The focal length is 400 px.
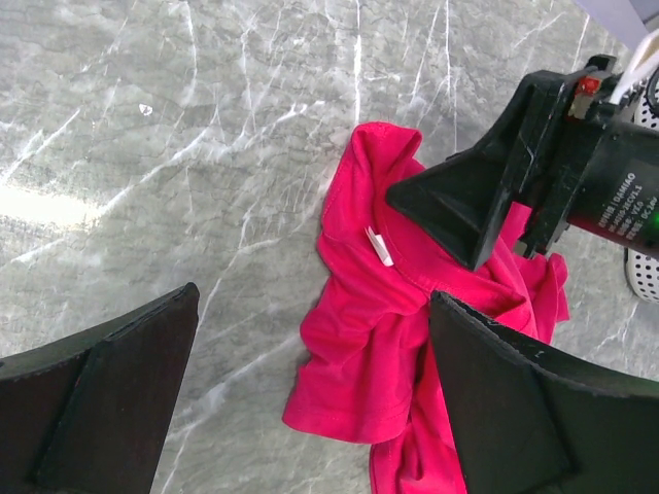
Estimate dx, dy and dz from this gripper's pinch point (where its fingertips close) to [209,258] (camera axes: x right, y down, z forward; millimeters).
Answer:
(-69, -12, 104)

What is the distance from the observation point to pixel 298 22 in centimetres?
28.5

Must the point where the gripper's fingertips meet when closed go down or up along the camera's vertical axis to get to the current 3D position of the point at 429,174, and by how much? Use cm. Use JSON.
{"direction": "up", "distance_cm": 6.1}

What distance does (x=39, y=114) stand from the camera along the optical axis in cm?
20.9

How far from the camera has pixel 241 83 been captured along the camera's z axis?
26.4 centimetres

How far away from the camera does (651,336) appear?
563 mm

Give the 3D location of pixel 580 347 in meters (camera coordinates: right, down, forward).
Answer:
(0.297, 0.115, 0.471)

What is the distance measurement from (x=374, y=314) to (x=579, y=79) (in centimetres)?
17.7

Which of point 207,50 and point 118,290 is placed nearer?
point 118,290

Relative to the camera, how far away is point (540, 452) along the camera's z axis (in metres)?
0.07

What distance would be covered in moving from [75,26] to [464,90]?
0.31m

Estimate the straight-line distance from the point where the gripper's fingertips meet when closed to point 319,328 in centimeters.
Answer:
13.7

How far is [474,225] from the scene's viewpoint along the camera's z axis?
0.22 m

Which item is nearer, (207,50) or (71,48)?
(71,48)

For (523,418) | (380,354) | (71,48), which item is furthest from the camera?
(380,354)

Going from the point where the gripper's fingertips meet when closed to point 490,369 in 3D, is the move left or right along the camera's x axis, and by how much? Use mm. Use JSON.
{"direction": "right", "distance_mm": 43}

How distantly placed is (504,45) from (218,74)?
0.983 feet

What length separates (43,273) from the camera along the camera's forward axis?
0.689 ft

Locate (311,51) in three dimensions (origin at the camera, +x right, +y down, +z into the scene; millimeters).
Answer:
(-12, -143, 291)

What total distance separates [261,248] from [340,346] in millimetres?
88

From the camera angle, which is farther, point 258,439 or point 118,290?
point 258,439

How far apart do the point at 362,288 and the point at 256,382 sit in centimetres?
9.5

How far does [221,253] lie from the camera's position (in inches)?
10.16

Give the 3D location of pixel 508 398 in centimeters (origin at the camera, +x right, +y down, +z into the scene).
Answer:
(3.7, 3.1, 8.3)

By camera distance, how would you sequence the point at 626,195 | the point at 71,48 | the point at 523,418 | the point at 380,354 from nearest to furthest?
the point at 523,418 < the point at 626,195 < the point at 71,48 < the point at 380,354

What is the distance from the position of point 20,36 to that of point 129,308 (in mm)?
152

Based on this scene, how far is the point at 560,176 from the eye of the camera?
19.0cm
